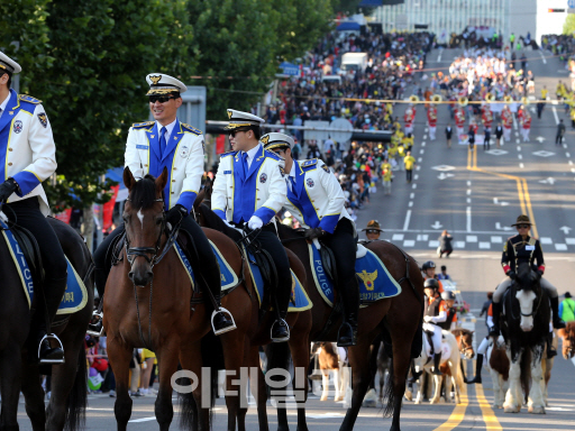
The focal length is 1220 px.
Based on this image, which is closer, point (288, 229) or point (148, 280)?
point (148, 280)

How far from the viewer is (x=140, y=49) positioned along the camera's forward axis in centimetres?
3185

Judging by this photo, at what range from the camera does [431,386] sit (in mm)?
22830

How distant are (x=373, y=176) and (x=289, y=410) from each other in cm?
5576

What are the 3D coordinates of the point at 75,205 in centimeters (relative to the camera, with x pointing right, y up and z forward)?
(-545, 25, 3142)

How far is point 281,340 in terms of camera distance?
1184 centimetres

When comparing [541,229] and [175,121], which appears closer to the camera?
[175,121]

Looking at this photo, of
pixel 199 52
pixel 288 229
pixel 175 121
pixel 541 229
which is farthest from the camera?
pixel 541 229

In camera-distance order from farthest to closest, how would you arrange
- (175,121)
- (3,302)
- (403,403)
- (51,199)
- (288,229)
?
(51,199) → (403,403) → (288,229) → (175,121) → (3,302)

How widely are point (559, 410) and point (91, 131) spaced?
15.1 m

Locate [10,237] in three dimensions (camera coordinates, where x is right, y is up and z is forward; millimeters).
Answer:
(-2073, -164, 9128)

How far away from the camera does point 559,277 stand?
50948 millimetres

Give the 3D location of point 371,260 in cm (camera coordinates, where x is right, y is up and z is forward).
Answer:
(98, -53, 1434)

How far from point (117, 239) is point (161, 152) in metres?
0.93

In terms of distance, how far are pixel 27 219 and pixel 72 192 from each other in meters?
21.0

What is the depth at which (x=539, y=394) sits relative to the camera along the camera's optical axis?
19.1 m

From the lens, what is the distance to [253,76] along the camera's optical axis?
5601 cm

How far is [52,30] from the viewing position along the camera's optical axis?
30441 millimetres

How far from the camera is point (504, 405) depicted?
63.8 ft

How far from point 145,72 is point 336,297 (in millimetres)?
20104

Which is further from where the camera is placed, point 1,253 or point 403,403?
point 403,403

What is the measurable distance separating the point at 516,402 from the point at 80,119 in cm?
1505

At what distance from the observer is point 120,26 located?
3210cm
